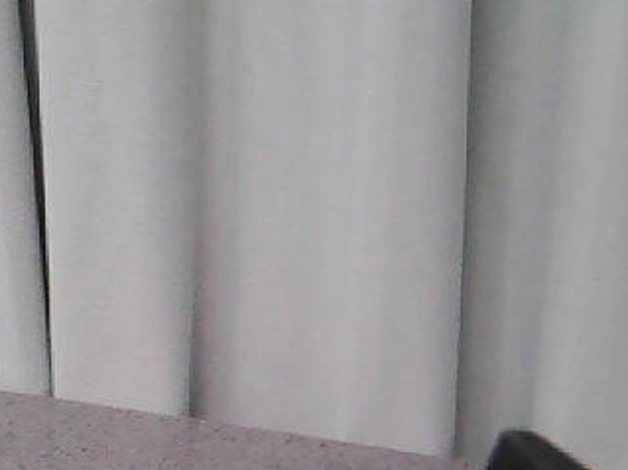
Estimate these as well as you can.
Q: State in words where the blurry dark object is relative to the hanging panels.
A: The dark object is in front of the panels, near their lower right part.
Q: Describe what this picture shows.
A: Pale grey curtain-like panels hang in folds behind a speckled, pinkish-grey surface, with a blurry dark object at the bottom right.
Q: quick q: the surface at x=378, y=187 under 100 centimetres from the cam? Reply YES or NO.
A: YES
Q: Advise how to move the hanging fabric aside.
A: Pinch an edge and slide it gently sideways.
